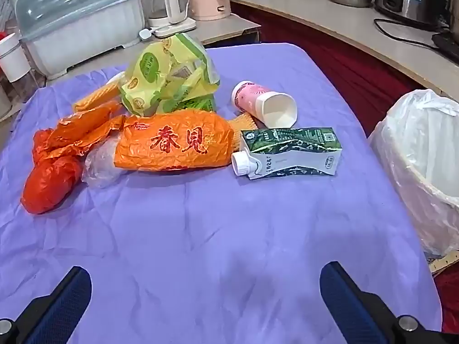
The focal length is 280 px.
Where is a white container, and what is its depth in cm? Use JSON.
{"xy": [274, 109], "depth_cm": 37.1}
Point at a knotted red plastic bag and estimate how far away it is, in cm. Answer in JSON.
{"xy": [51, 178], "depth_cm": 31.9}
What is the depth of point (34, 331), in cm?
6.4
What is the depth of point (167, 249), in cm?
29.9
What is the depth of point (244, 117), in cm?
40.6
